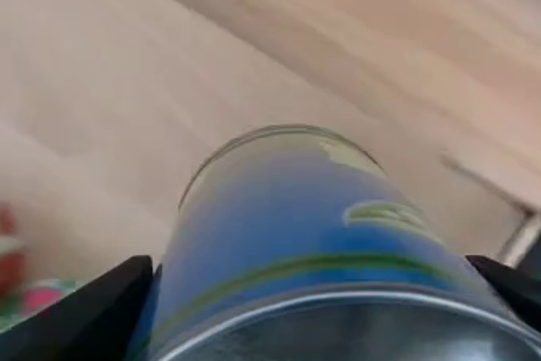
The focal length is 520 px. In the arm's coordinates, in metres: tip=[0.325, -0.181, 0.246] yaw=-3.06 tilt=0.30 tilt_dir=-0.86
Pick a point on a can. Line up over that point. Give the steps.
Can: at (317, 294)
Going straight down, the gripper lands at: (315, 275)
Offset right in the image ≈ 0.004 m
Offset up in the image ≈ 0.013 m, after correcting for the viewing angle (in raw pixels, the point is below the landing spot)
Image right, in the arm's axes = (cos(yaw), sin(yaw)) = (cos(-3.06), sin(-3.06)) = (-0.997, -0.082)
Image up, in the arm's axes = (-sin(yaw), cos(yaw)) = (0.082, -0.997)
Move = offset right · image right + offset up · image up = 0.004 · (-0.997, -0.082) + 0.013 · (0.082, -0.997) = (-0.003, -0.013) m
Target = tip + move = (0.325, -0.181) + (-0.003, -0.013) = (0.322, -0.194) m
Distance to move = √((-0.003)² + (-0.013)²) = 0.013 m
Already lined up (within 0.02 m)? 0.013 < 0.02, so yes
